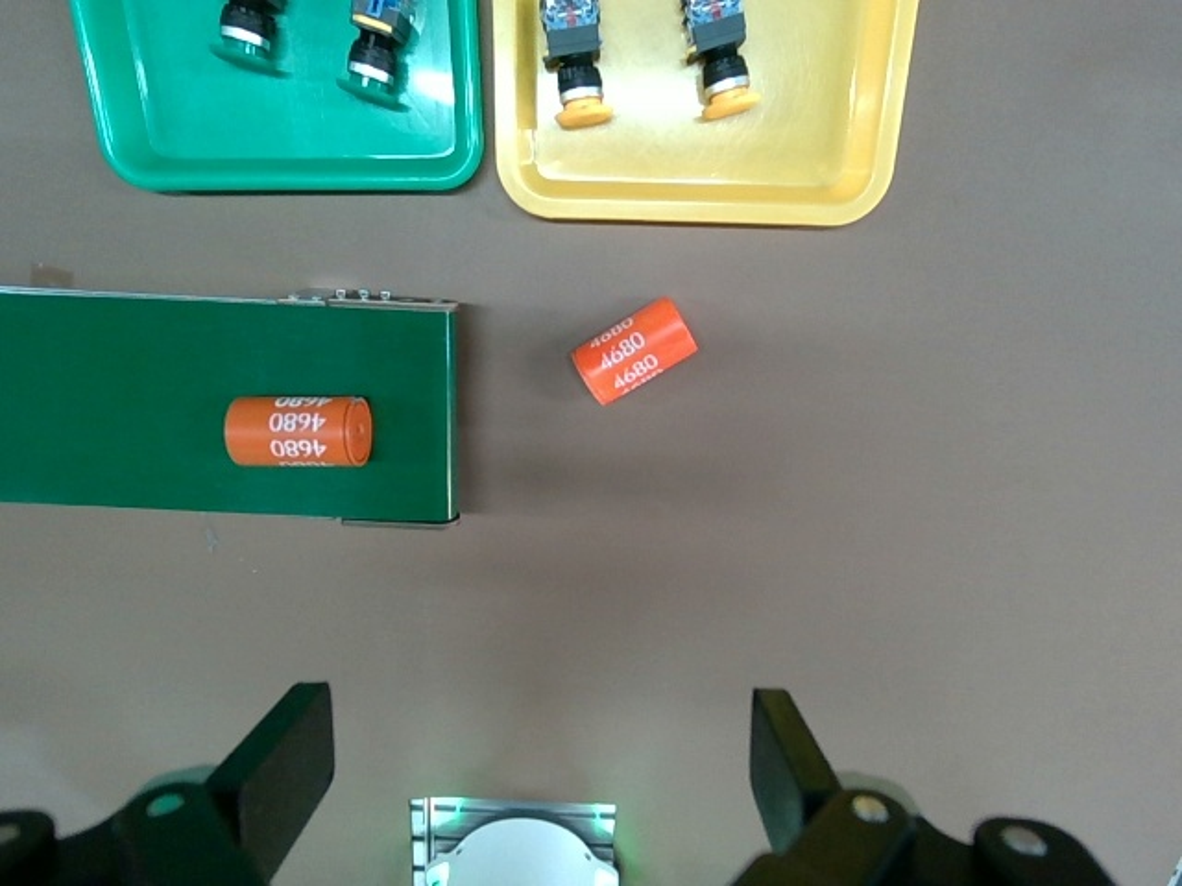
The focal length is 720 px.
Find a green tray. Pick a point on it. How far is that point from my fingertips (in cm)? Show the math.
Where the fingertips would meet: at (549, 706), depth ≈ 16.4 cm
Green tray: at (187, 120), depth ≈ 48.6 cm
Ahead = object depth − fingertip depth = 48.6 − 16.4 = 32.2 cm
Right of the fingertips ≈ -27.0 cm
Down from the fingertips ≈ -28.3 cm
Straight-line distance = √(ahead² + right² + down²) = √(32.2² + (-27.0)² + (-28.3)²) = 50.7 cm
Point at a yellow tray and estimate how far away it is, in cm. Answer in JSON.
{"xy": [806, 157], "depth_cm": 49.6}
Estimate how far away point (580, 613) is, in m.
0.615
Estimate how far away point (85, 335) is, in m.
0.463
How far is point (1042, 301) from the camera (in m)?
0.529
